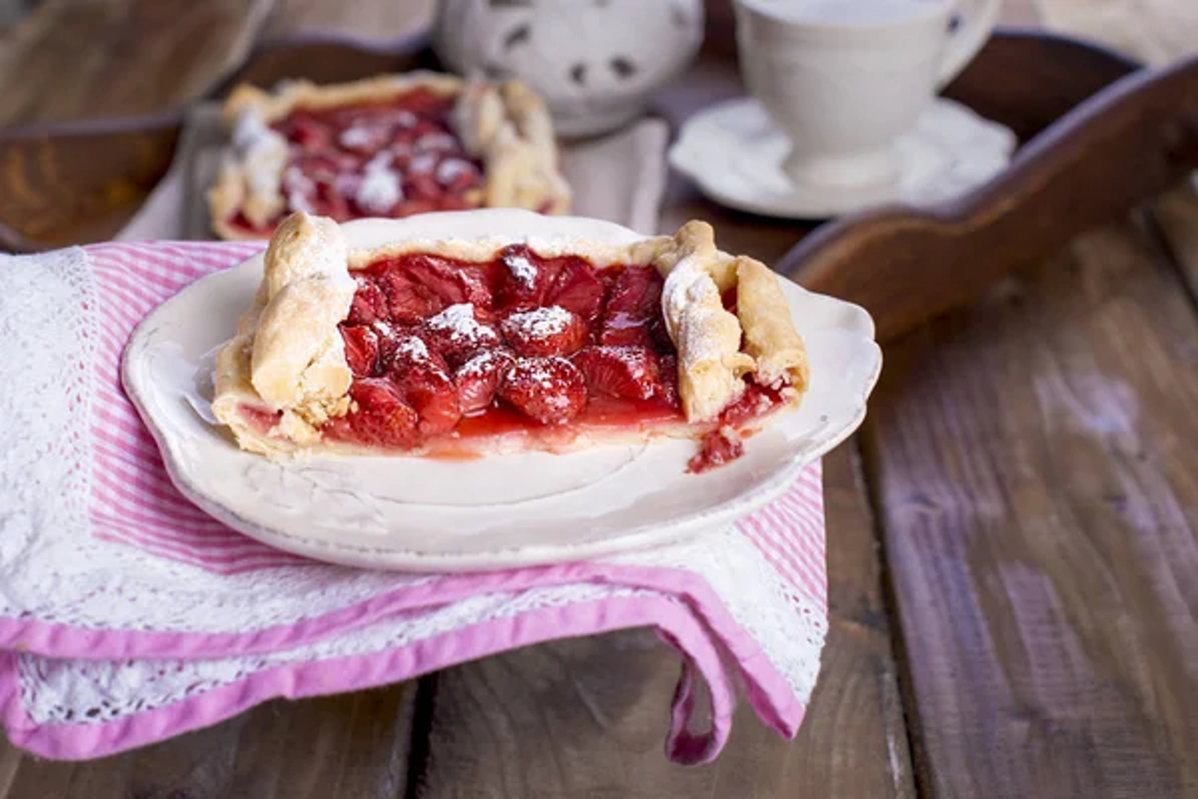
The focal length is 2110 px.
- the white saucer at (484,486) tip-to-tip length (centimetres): 21
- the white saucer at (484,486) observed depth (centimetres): 65
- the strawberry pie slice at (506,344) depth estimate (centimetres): 70
